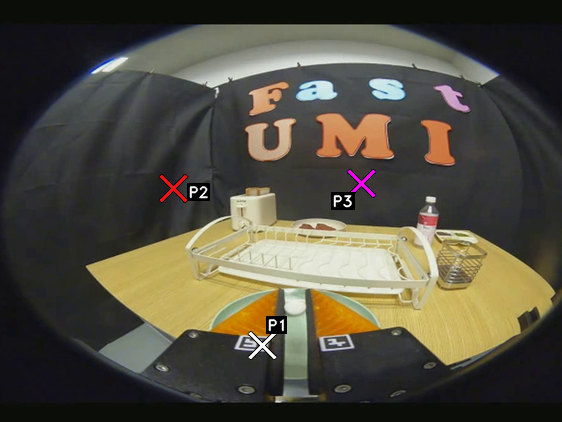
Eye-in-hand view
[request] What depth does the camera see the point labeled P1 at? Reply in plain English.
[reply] The camera sees the point labeled P1 at a depth of 6.2 cm.
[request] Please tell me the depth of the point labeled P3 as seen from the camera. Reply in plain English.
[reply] By my estimate, the point labeled P3 is 72.4 cm from the camera.
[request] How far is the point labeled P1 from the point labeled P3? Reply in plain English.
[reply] The actual distance between the point labeled P1 and the point labeled P3 is close to 77.9 cm.
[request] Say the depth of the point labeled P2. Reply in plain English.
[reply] Measured from the camera, the point labeled P2 is 83.2 cm away.
